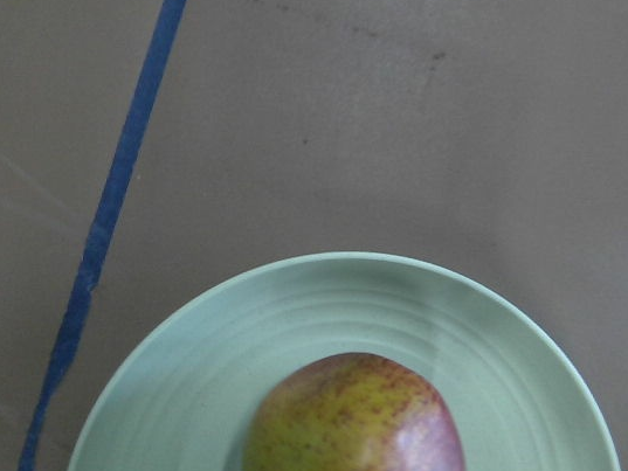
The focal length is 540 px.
**Question:** Report the depth value at point <78, 213>.
A) 24.3 centimetres
B) 14.0 centimetres
**Answer:** A)

**Question:** how about point <444, 30>, is it farther than 13 centimetres from the camera
A) Yes
B) No
**Answer:** A)

**Question:** distance camera point <505, 414>
A) 50.2 centimetres
B) 24.1 centimetres
C) 104.5 centimetres
**Answer:** B)

**Question:** What depth would a depth sensor at the camera report for point <411, 89>?
A) 25.4 centimetres
B) 14.5 centimetres
**Answer:** A)

**Question:** Let me check the distance from point <77, 193> to point <505, 414>.
A) 10.2 centimetres
B) 45.3 centimetres
C) 95.4 centimetres
D) 21.5 centimetres
**Answer:** D)

**Question:** Estimate the distance between the camera and point <77, 193>.
A) 39.9 centimetres
B) 65.4 centimetres
C) 24.3 centimetres
D) 107.2 centimetres
**Answer:** C)

**Question:** Where along the depth axis is point <352, 247>, counting from the camera?
A) 25.0 centimetres
B) 12.9 centimetres
**Answer:** A)

